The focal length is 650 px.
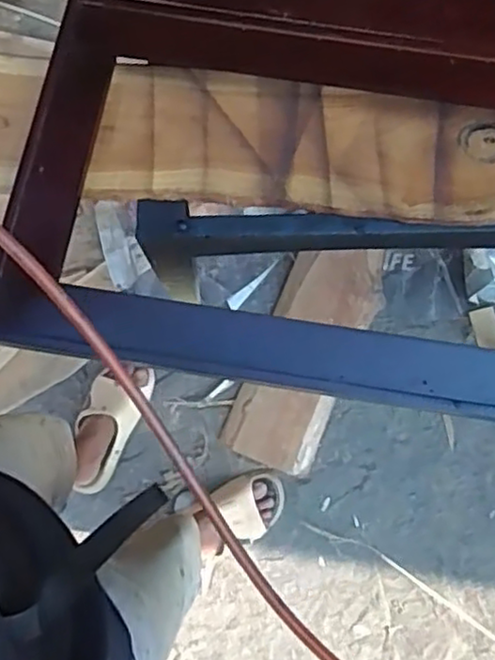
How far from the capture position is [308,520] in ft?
4.411

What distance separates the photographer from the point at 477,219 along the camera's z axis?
0.625m

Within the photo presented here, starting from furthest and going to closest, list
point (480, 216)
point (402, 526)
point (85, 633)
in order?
1. point (402, 526)
2. point (480, 216)
3. point (85, 633)

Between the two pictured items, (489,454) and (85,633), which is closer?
(85,633)

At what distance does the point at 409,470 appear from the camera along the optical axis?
131.2 cm

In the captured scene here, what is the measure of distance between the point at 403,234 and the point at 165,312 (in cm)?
25.0

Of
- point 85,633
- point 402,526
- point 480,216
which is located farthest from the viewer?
point 402,526

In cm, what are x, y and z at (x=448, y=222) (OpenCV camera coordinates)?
(20.4, -10.8, 63.0)

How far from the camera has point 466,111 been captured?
633 mm

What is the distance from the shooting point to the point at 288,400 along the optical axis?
133.1 centimetres

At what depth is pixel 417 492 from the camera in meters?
1.309

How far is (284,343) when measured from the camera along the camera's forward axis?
0.587m

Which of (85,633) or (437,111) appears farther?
(437,111)

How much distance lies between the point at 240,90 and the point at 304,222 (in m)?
0.157

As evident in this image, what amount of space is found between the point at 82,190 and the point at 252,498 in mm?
833

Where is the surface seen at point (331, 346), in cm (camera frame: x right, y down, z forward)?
(7.7, 1.3, 58.0)

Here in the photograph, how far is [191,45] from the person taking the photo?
24.96 inches

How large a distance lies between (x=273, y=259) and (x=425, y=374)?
851 mm

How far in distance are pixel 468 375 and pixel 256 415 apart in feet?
2.667

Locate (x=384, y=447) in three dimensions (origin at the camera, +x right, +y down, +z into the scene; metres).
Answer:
(0.282, 0.229, 1.331)

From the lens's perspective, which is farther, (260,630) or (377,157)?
(260,630)

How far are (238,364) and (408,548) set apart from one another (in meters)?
0.873

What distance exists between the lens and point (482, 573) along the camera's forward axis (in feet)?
4.243
